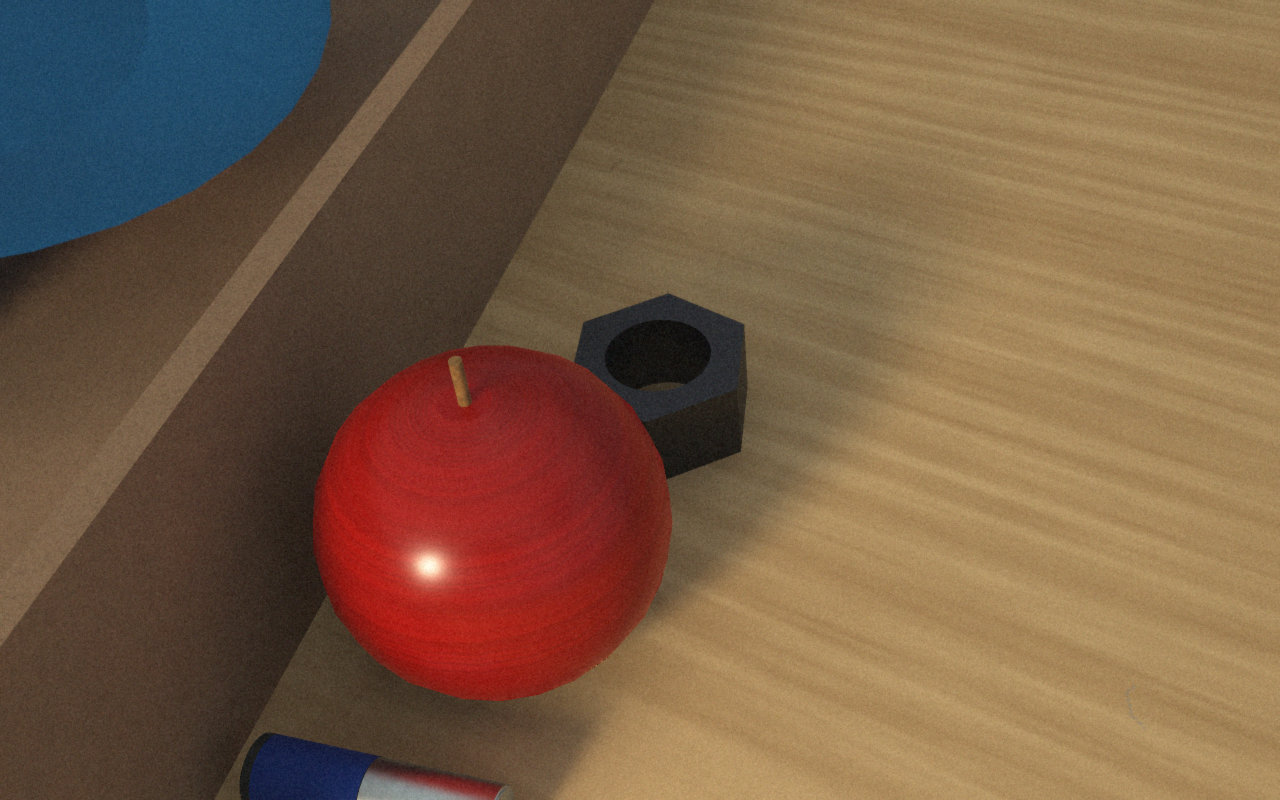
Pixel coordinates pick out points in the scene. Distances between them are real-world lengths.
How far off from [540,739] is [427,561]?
0.178ft

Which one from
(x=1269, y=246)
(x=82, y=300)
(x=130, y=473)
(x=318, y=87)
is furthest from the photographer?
(x=318, y=87)

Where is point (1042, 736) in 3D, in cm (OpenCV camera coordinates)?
(7.6, 6.4, 26.5)

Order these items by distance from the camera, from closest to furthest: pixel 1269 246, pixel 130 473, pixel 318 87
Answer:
pixel 130 473
pixel 1269 246
pixel 318 87

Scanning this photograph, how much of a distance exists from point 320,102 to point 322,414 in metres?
0.191

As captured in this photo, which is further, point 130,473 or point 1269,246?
point 1269,246

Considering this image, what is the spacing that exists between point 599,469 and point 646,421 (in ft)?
0.191

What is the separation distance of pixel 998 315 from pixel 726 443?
0.083 m

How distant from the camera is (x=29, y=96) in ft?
1.254

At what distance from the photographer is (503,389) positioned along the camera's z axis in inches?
10.03

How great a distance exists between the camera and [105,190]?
0.350 metres

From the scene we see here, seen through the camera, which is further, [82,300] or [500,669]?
[82,300]

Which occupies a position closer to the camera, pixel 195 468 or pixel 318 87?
pixel 195 468

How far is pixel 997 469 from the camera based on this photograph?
1.034 ft

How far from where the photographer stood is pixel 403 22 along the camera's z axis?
48.7cm

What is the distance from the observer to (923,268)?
1.209 ft

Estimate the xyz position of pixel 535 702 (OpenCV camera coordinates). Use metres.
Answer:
(-0.021, 0.061, 0.281)

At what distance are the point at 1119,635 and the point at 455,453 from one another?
138 millimetres

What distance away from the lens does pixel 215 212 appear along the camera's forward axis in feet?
1.354

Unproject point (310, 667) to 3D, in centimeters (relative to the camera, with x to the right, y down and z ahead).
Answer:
(-6.9, 5.6, 29.3)

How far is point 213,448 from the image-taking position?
0.839 ft

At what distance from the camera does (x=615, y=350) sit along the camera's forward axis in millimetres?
331

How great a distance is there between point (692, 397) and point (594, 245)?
3.61 inches
